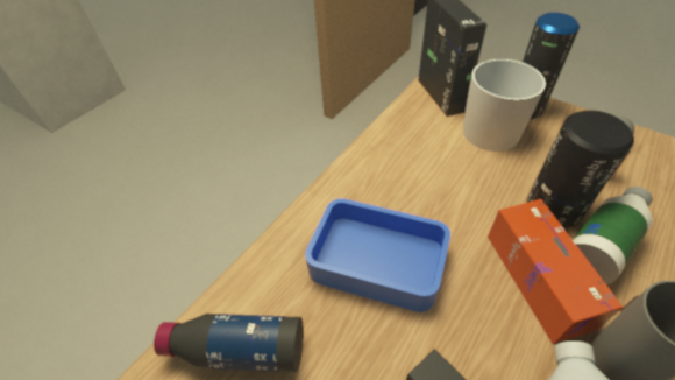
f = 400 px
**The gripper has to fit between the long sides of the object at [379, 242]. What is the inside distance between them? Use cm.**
about 8 cm

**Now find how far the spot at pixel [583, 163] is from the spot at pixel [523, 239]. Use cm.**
about 9 cm

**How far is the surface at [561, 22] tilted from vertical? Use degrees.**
about 90°

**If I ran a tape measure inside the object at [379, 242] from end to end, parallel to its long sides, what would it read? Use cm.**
about 13 cm

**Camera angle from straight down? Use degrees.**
about 43°

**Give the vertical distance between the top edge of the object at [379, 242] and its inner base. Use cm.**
about 3 cm

